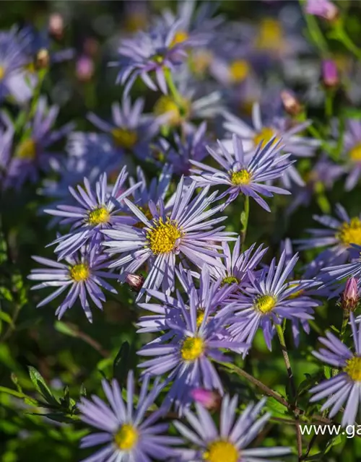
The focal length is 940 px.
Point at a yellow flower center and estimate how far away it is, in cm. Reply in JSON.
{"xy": [163, 236], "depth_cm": 28.5}
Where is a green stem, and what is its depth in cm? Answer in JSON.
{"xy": [293, 386], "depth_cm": 27.8}
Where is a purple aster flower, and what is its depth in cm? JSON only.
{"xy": [169, 237], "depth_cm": 28.4}
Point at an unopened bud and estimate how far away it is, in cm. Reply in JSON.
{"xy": [350, 295], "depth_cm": 26.7}
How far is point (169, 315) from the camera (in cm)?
27.0
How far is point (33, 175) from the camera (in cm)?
38.1
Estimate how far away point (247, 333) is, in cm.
27.0
